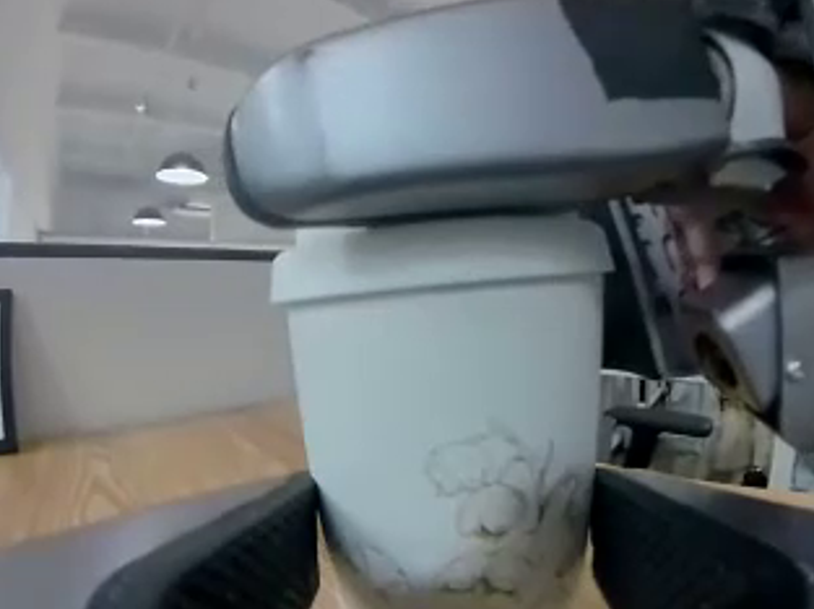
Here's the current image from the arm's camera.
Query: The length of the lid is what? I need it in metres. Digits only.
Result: 0.061
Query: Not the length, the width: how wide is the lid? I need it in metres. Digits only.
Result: 0.010
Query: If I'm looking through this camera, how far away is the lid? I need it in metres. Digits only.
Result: 0.062
